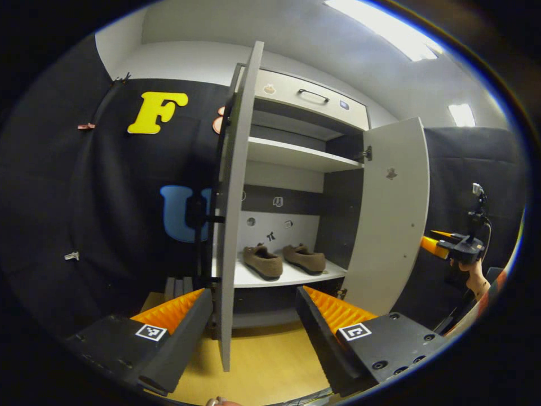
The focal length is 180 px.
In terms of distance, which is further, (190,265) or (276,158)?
(190,265)

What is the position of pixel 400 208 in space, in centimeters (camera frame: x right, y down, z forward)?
(38.9, 1.8, 43.3)

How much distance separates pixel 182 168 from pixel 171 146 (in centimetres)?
15.7

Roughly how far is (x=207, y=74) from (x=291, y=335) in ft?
5.584

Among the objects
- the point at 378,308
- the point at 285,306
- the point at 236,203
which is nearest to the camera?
the point at 236,203

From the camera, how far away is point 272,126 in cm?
72.0

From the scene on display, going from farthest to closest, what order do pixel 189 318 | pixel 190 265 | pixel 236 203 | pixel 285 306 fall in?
pixel 190 265 → pixel 285 306 → pixel 236 203 → pixel 189 318

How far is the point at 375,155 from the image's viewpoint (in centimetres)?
54.0

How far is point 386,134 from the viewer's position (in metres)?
0.484

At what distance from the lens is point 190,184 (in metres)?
0.889

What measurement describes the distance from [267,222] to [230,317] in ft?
1.904

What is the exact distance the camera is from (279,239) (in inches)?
31.66

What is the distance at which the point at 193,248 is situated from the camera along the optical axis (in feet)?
3.022

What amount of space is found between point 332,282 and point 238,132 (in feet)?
2.415

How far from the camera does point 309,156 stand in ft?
1.888

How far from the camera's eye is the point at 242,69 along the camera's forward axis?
17.05 inches

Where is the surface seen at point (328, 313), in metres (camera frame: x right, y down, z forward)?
(0.042, 0.084, 0.096)

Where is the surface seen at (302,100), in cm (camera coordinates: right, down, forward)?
(11.5, -39.1, 50.9)

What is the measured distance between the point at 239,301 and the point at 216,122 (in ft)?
3.467

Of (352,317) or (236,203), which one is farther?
(236,203)

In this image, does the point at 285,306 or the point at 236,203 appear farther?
the point at 285,306

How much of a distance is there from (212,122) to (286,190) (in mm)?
630

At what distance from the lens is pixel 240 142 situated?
0.659 feet
